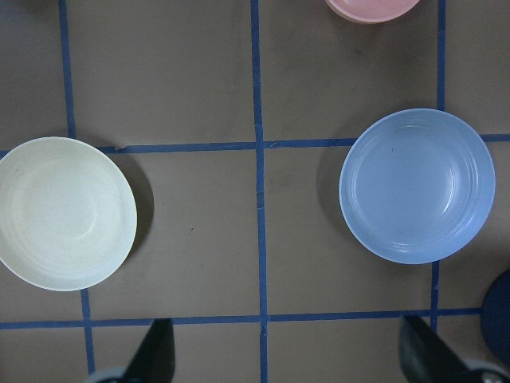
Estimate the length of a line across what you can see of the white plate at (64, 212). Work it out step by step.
True span ≈ 20.1 cm
Edges: (68, 138), (68, 290)
Span in the image = 290 − 138 = 152 px
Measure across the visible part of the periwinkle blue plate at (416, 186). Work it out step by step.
True span ≈ 20.1 cm
Edges: (417, 108), (417, 264)
Span in the image = 264 − 108 = 156 px
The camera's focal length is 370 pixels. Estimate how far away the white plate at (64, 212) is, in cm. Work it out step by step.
Depth = focal length × true span / span in the image = 370 × 20.1 / 152 = 48.9 cm
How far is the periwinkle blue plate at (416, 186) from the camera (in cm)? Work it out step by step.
Depth = focal length × true span / span in the image = 370 × 20.1 / 156 = 47.7 cm
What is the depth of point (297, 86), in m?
0.484
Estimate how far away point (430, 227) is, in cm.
49.9
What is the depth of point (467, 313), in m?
0.519
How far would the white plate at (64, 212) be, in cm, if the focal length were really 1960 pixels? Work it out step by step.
Depth = focal length × true span / span in the image = 1960 × 20.1 / 152 = 259.2 cm
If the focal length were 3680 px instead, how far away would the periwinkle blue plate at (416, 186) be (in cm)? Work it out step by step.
Depth = focal length × true span / span in the image = 3680 × 20.1 / 156 = 474.2 cm
